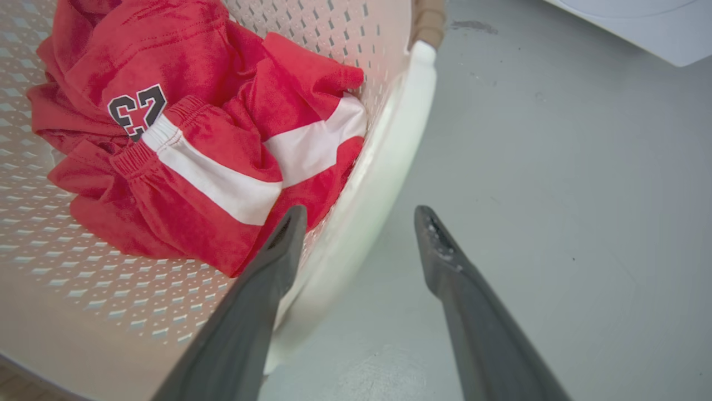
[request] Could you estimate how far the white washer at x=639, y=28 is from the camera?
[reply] 20.7cm
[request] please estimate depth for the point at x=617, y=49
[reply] 26.0cm
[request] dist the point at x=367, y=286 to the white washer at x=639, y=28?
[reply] 31.5cm
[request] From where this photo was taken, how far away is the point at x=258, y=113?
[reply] 21.4cm
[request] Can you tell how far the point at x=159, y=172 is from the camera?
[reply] 18.8cm
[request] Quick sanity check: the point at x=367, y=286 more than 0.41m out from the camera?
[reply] No
